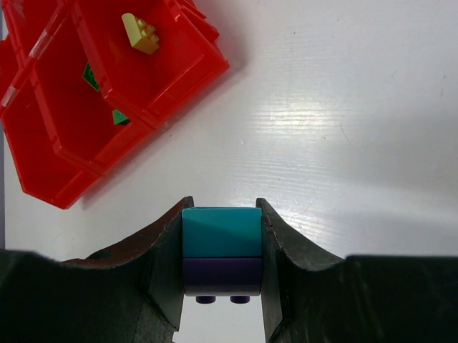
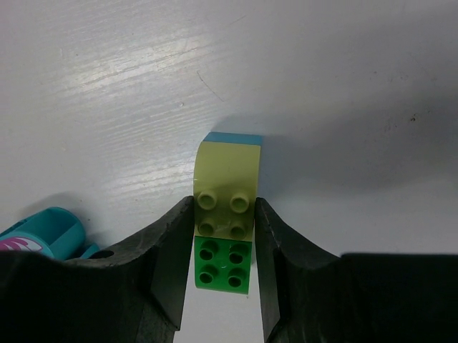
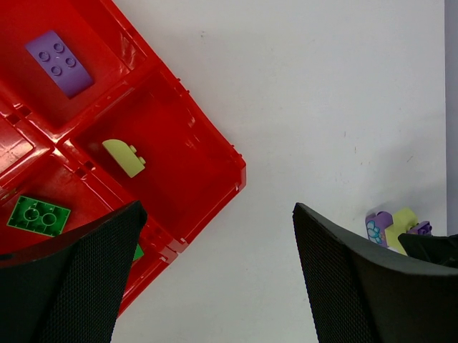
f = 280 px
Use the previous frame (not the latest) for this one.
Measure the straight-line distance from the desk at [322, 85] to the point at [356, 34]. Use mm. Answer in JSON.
{"answer_mm": 29}
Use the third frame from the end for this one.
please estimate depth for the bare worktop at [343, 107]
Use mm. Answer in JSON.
{"answer_mm": 256}
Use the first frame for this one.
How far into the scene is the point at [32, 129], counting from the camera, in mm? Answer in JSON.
{"answer_mm": 455}
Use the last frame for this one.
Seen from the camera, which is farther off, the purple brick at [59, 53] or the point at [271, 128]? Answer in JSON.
{"answer": "point at [271, 128]"}
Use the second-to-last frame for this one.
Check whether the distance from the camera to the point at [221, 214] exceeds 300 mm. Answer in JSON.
{"answer": false}
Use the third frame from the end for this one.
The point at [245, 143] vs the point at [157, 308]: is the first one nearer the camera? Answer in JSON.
{"answer": false}
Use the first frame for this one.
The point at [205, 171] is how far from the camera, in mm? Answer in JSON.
{"answer_mm": 339}
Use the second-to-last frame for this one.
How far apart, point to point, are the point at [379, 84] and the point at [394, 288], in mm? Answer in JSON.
{"answer_mm": 142}
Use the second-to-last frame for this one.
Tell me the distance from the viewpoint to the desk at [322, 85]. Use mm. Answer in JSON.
{"answer_mm": 150}
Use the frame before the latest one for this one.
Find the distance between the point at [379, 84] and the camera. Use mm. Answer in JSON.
{"answer_mm": 146}
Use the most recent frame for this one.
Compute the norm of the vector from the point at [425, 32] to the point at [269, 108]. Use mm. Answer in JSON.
{"answer_mm": 380}
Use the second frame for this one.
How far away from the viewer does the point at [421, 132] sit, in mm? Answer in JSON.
{"answer_mm": 152}
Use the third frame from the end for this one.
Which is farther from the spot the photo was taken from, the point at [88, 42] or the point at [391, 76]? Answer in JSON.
{"answer": "point at [88, 42]"}
